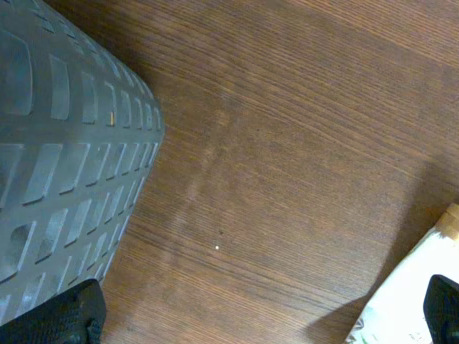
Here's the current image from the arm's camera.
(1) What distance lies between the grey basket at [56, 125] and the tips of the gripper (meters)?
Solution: Looks like 0.103 meters.
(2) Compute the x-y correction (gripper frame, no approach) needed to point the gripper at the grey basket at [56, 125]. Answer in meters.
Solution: It's 0.082 meters left and 0.036 meters up in the gripper's frame.
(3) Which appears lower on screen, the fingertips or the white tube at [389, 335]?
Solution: The white tube at [389, 335] is lower in the 2D image.
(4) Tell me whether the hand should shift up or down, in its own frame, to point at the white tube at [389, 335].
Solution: In the gripper's own frame, the vertical direction toward the white tube at [389, 335] is down.
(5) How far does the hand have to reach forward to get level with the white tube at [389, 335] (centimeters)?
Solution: About 12.9 centimeters, forward only.
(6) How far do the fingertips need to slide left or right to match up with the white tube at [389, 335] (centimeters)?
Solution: Estimate: 11.0 centimeters right.
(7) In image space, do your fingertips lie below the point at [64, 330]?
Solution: No.
